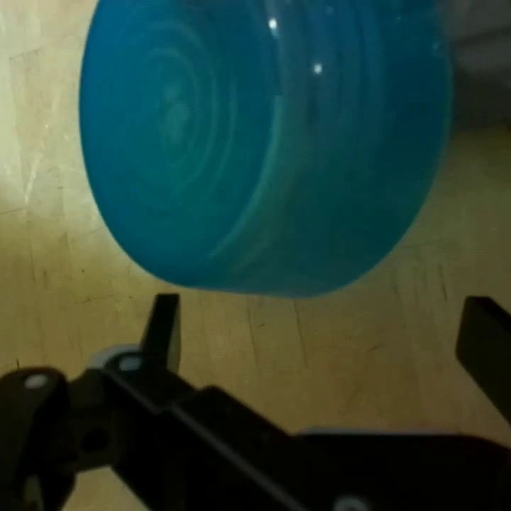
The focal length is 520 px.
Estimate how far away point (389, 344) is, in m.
0.230
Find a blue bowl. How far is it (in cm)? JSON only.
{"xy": [264, 103], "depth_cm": 11.2}
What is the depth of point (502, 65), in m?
0.209
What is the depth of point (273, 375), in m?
0.244
